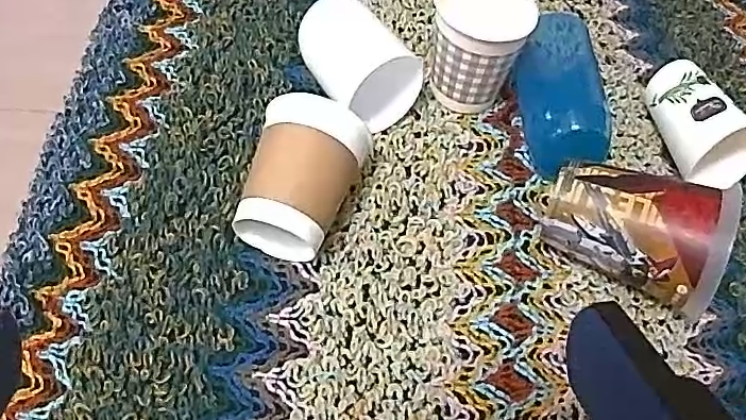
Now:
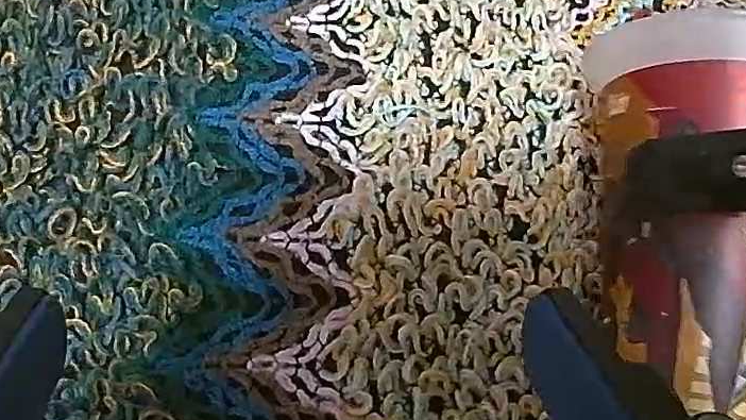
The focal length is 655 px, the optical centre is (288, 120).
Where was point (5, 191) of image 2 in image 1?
[99, 399]
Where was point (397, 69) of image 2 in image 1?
[327, 349]
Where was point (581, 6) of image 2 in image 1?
[463, 304]
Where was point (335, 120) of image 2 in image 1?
[286, 378]
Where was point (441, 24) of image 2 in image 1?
[360, 321]
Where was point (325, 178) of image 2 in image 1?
[276, 410]
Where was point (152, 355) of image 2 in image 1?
out of view
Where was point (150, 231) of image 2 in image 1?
out of view
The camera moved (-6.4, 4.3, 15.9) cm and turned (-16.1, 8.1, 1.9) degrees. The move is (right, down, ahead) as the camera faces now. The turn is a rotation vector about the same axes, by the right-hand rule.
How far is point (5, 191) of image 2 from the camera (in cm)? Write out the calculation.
Same point in image 1: (99, 399)
Lens distortion: too large to triangulate
Estimated depth ≈ 19.1 cm
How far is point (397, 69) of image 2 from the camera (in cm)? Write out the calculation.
Same point in image 1: (327, 349)
Lens distortion: too large to triangulate
Estimated depth ≈ 21.6 cm
